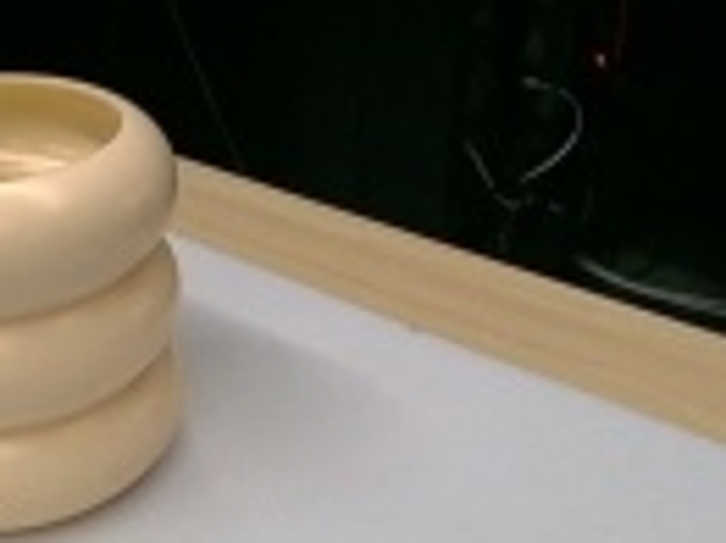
How far from the camera would you say the spot at pixel (8,119) is?
1) 0.17 m 2) 0.34 m
-> 2) 0.34 m
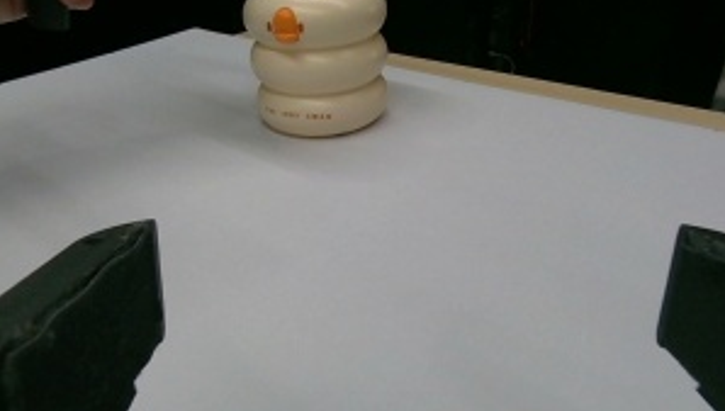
How far from the camera would you say the spot at pixel (108,132) is?
1) 0.43 m 2) 0.78 m
-> 1) 0.43 m
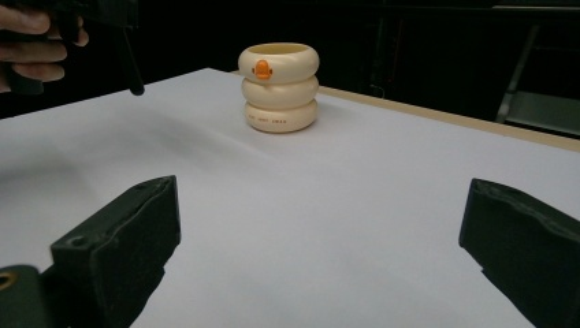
How far from the camera would you say the spot at pixel (408,14) is?
1) 1.98 m 2) 1.03 m 3) 0.54 m
-> 2) 1.03 m
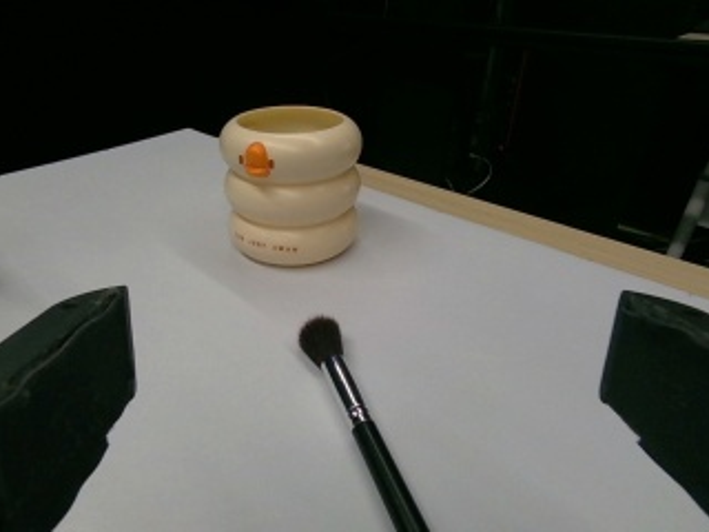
How far from the camera would you say the spot at pixel (603,482) is?
1) 0.22 m 2) 0.11 m 3) 0.43 m
-> 1) 0.22 m
